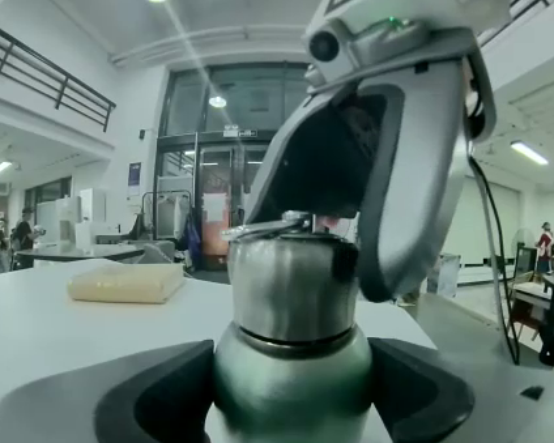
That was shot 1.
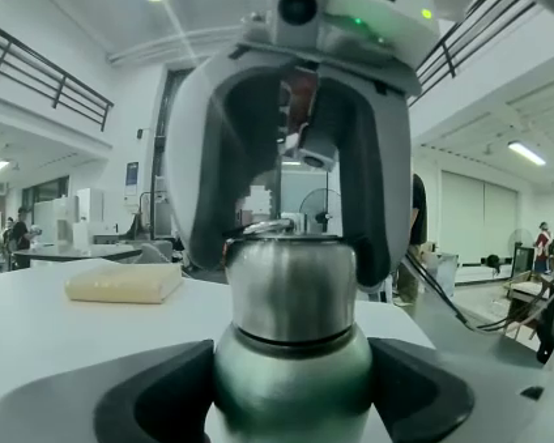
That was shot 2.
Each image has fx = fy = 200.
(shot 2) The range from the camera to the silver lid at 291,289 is 0.06 meters.
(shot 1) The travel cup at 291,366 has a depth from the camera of 0.06 meters.
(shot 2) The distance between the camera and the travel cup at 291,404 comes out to 0.05 meters.
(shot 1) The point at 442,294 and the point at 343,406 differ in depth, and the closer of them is the point at 343,406.
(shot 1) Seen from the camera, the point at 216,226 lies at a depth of 3.64 meters.
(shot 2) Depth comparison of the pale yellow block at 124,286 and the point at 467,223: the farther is the point at 467,223.
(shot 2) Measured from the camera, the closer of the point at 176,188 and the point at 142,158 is the point at 176,188.
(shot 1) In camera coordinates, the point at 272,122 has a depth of 3.73 meters.
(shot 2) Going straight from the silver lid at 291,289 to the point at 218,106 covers 0.07 meters.
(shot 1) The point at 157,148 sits 3.77 meters from the camera.
